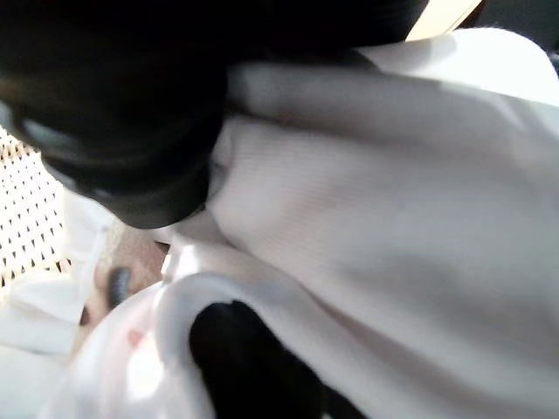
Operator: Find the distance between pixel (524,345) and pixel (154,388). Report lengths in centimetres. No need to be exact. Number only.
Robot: 11
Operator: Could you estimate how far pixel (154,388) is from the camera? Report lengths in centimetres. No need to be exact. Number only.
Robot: 8
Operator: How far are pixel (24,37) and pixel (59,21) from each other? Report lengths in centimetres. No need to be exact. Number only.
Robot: 1
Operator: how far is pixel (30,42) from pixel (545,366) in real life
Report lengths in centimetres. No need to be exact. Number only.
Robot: 18
